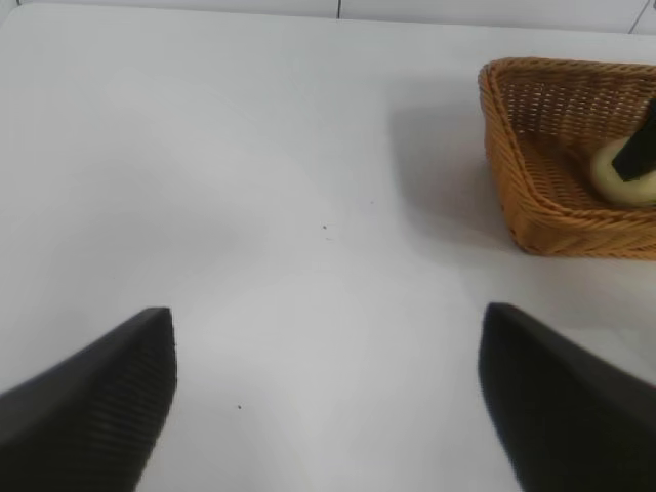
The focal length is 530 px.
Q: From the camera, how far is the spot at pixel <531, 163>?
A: 500 millimetres
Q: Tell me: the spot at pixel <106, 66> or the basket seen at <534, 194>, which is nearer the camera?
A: the basket seen at <534, 194>
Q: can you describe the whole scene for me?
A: a mostly bare white tabletop fills the view, with a few tiny dark specks on it. a brown woven basket sits at the right edge with a pale, rounded item inside and something black reaching over it. two blurry dark gripper fingers poke in from the bottom corners.
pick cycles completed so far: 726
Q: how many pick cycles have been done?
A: 726 pick cycles
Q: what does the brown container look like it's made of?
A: it looks like woven wicker or something made to look like it.
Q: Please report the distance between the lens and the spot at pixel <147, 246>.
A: 436 millimetres
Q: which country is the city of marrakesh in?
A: marrakesh is in morocco.
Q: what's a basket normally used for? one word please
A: storage
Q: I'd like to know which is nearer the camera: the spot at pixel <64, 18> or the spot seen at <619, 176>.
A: the spot seen at <619, 176>
